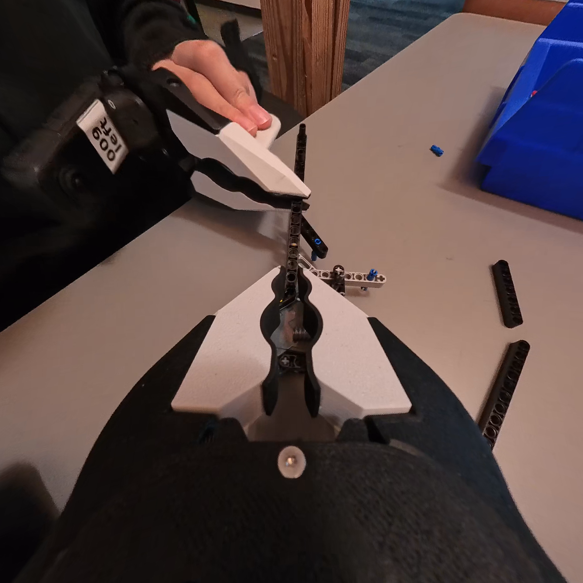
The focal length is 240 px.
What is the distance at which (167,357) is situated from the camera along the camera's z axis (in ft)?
0.25

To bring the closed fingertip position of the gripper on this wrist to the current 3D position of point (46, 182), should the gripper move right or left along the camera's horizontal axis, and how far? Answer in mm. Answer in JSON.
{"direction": "left", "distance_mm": 149}

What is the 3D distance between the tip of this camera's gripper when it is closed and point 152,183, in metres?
0.21

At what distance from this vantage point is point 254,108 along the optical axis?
166mm

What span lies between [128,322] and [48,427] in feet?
0.27

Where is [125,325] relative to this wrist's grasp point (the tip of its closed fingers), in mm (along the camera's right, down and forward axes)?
(-135, 42, 46)

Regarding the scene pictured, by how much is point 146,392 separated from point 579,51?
0.48 m

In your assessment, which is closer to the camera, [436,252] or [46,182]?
[46,182]

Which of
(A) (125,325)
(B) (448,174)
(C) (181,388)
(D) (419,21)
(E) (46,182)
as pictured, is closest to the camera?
(C) (181,388)

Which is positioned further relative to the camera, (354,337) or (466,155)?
(466,155)

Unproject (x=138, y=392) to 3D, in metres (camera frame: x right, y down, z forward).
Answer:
(-0.042, 0.028, 0.067)

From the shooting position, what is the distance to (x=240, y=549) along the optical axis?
3.9cm

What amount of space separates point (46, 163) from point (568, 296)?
0.37m

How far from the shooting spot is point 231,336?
8.5 centimetres

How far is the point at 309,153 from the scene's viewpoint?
11.28 inches

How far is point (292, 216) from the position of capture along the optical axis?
0.16 m

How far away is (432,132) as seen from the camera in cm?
28.9

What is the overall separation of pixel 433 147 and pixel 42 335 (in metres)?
0.42

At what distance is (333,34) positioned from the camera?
2.178 feet

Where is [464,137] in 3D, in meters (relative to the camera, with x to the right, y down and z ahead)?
(0.198, -0.177, 0.281)

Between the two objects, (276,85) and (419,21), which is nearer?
(276,85)

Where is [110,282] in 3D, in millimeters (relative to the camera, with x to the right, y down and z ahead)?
(-162, -8, 219)

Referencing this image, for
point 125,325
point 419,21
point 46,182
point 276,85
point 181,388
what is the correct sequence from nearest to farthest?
point 181,388 → point 46,182 → point 125,325 → point 276,85 → point 419,21

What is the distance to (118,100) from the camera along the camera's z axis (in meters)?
0.17

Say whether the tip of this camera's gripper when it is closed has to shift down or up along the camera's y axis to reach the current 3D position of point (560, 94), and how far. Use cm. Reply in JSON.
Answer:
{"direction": "up", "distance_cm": 11.6}

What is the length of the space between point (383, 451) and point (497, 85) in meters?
0.48

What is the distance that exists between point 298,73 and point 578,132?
0.75 meters
